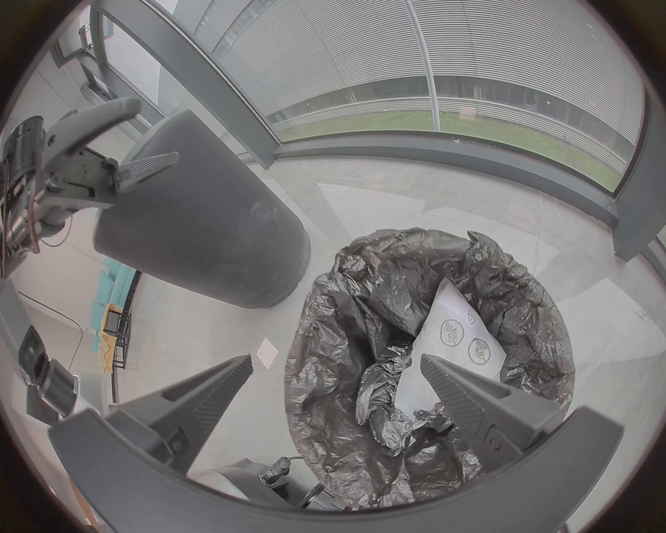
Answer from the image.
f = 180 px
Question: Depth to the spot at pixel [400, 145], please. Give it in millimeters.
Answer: 471 mm

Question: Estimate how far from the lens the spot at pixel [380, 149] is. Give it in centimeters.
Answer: 52.2 cm

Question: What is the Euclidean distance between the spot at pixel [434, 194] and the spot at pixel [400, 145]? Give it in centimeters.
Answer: 20.2 cm

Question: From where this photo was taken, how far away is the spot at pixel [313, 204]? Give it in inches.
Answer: 23.3 in

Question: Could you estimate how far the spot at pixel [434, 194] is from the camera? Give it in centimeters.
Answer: 40.9 cm

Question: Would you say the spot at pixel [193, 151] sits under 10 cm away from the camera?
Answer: No

